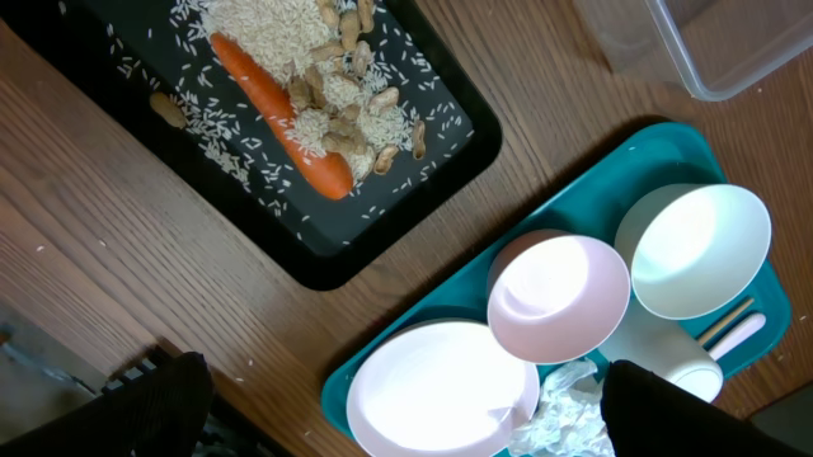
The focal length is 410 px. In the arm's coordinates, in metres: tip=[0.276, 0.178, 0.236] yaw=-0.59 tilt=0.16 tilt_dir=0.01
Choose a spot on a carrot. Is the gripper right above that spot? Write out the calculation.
Carrot: at (325, 172)
Where the gripper would land: (365, 163)
Offset right in the picture ≈ -0.029 m
Offset up in the picture ≈ -0.001 m
Picture right, in the arm's axes = (cos(yaw), sin(yaw)) = (cos(-0.59), sin(-0.59)) = (0.831, -0.556)
Picture up, in the arm's axes = (-sin(yaw), cos(yaw)) = (0.556, 0.831)
Move = offset right × picture right + offset up × picture up = -0.029 × (0.831, -0.556) + (-0.001) × (0.556, 0.831) = (-0.025, 0.015) m
New position = tip + move = (0.276, 0.178) + (-0.025, 0.015) = (0.251, 0.193) m
Distance to move = √((-0.025)² + 0.015²) = 0.029 m
Lined up (within 0.02 m)? 0.029 ≥ 0.02, so no
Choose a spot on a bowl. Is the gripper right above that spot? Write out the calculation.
Bowl: at (692, 236)
Where the gripper would land: (365, 163)
Offset right in the picture ≈ 0.293 m
Offset up in the picture ≈ -0.069 m
Picture right, in the arm's axes = (cos(yaw), sin(yaw)) = (cos(-0.59), sin(-0.59)) = (0.831, -0.556)
Picture up, in the arm's axes = (-sin(yaw), cos(yaw)) = (0.556, 0.831)
Move = offset right × picture right + offset up × picture up = 0.293 × (0.831, -0.556) + (-0.069) × (0.556, 0.831) = (0.205, -0.220) m
New position = tip + move = (0.276, 0.178) + (0.205, -0.220) = (0.481, -0.042) m
Distance to move = √(0.205² + (-0.220)²) = 0.301 m
Lined up (within 0.02 m)? 0.301 ≥ 0.02, so no
